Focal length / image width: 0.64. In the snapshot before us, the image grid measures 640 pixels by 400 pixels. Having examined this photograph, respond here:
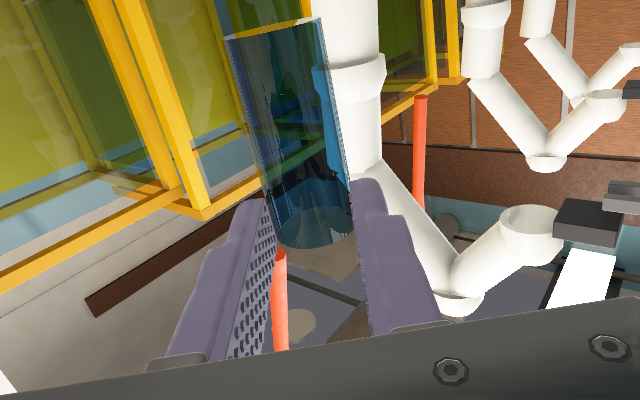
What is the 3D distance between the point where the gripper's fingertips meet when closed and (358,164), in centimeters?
77.4

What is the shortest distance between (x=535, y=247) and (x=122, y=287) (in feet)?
13.375

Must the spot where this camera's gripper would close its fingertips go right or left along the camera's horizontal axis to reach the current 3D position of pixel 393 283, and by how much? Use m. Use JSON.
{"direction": "right", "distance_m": 0.020}

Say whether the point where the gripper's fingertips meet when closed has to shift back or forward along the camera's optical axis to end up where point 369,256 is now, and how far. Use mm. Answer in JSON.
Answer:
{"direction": "back", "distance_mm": 48}

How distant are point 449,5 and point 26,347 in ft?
13.850

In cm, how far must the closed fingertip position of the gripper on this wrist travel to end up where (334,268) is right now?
451.7

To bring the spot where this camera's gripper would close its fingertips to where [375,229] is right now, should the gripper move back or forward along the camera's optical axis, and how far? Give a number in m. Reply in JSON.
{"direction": "back", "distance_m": 0.039}

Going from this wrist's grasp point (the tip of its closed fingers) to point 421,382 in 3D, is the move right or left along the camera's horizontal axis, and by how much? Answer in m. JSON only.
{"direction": "right", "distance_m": 0.017}

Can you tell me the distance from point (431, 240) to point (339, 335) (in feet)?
8.885

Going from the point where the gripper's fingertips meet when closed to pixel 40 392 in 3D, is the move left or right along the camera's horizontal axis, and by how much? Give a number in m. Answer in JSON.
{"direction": "left", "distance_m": 0.043}

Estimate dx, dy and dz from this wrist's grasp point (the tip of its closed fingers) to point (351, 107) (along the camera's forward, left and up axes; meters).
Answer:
(0.698, -0.068, 0.195)

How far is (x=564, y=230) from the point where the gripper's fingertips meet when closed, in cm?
68.6

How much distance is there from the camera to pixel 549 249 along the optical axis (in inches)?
29.05

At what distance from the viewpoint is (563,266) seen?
403.1cm

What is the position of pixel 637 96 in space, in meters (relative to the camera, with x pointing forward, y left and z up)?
(1.201, -0.923, 0.301)

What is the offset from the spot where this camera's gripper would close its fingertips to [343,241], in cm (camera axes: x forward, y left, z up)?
(490.6, -29.1, -50.4)

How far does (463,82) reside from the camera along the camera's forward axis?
390.2cm

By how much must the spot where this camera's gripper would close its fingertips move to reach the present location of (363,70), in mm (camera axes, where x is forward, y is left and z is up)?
(651, -88, 257)

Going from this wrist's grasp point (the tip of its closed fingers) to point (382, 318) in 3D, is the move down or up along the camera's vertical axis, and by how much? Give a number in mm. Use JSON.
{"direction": "down", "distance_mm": 20}

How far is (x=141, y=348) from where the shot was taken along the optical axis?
430.7cm
